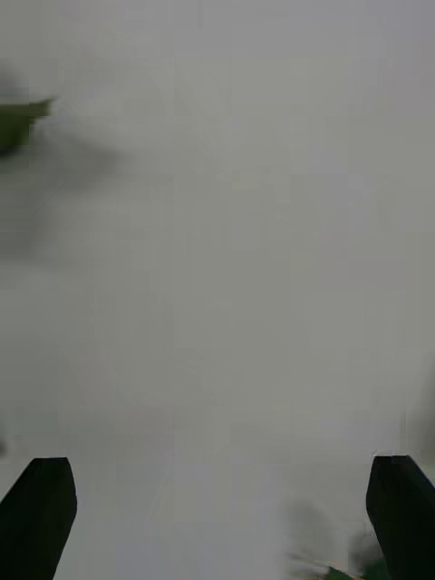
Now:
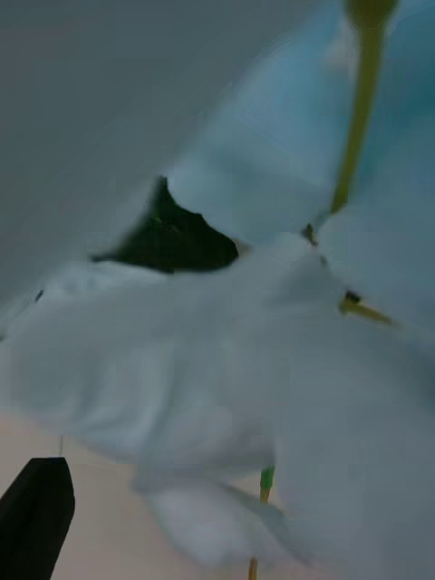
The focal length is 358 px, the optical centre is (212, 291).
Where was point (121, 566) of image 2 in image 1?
out of view
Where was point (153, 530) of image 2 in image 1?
out of view
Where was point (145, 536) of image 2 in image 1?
out of view
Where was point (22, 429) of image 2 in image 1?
out of view
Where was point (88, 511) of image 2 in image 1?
out of view
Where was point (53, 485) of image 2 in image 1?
on the gripper
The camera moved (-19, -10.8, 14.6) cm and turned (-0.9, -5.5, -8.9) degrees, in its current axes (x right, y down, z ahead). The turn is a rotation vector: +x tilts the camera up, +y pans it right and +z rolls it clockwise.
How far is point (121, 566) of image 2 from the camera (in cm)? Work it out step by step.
Same point in image 1: out of view, so can't triangulate
Estimated depth ≈ 16.3 cm
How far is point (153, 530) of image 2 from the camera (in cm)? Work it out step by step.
Same point in image 1: out of view, so can't triangulate
Estimated depth ≈ 15.5 cm
